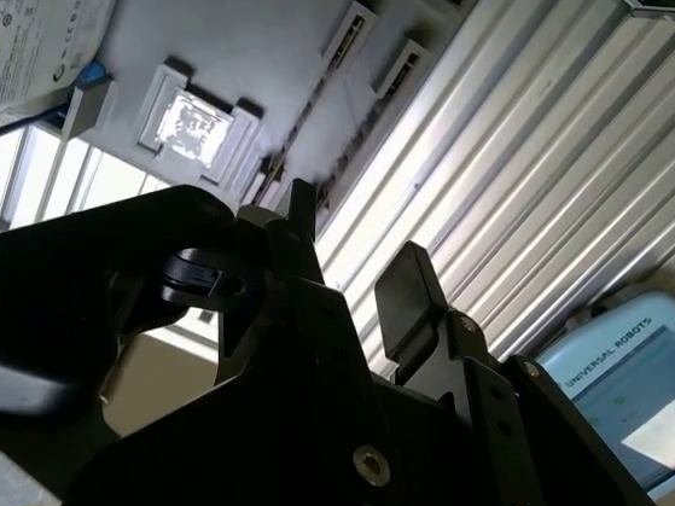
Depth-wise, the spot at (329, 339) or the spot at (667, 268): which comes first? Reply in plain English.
Of the spot at (329, 339) and the spot at (667, 268), the shallower in depth is the spot at (329, 339).
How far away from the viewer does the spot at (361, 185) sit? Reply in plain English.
The estimated depth of the spot at (361, 185) from the camera is 327 mm.
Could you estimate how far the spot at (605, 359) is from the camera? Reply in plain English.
The spot at (605, 359) has a depth from the camera of 363 mm.
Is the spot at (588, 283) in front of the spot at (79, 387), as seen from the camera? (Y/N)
N
